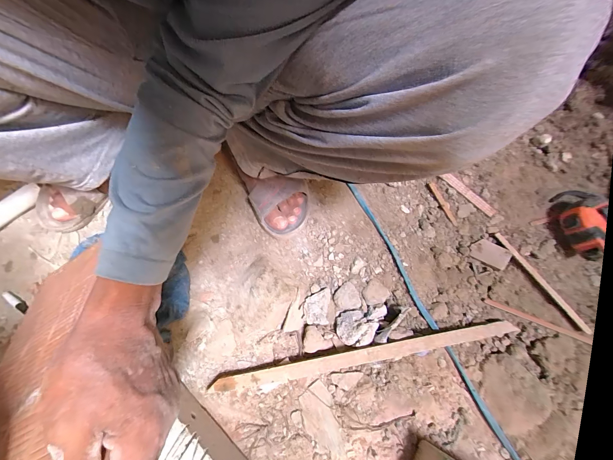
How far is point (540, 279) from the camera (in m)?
0.416
